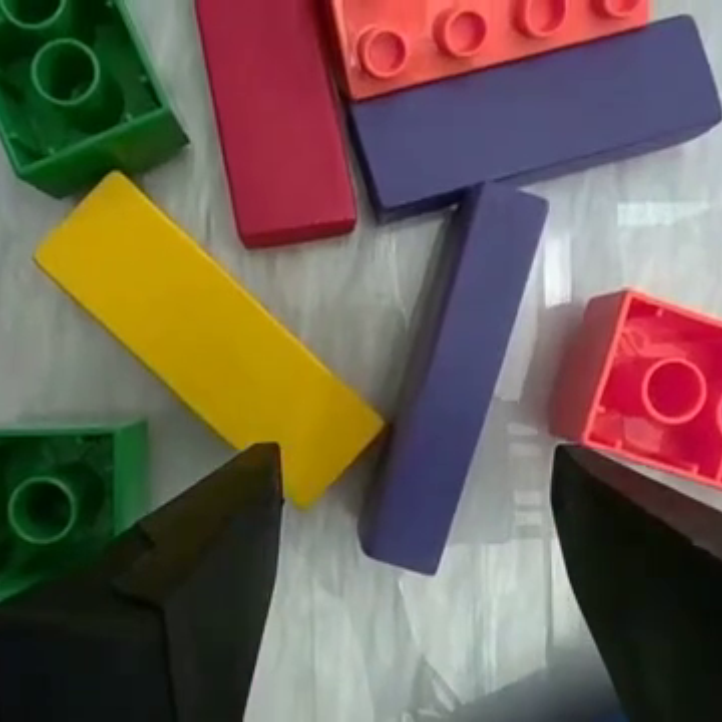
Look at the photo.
If every pixel's y were replaced by height minus y, which side would the long purple bar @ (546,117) land on, right or left?
Right
In the camera image, which way should you not move to go from the small green block @ (57,53) toward the coral three-stud brick @ (720,404), left or right?
Left
If a box is put right beside the small green block @ (57,53) on its left-hand side in the picture, is it horizontally closer to the long purple bar than the small green block @ (57,53) is?
No
If the coral three-stud brick @ (720,404) and the yellow block @ (123,259) traded places, would the coral three-stud brick @ (720,404) then be on the right or left of the yellow block @ (123,259) in the photo?
Left
If the robot must leave behind whichever item appears nearer the bottom of the photo, which of the yellow block @ (123,259) or the coral three-stud brick @ (720,404) does it take?
The yellow block
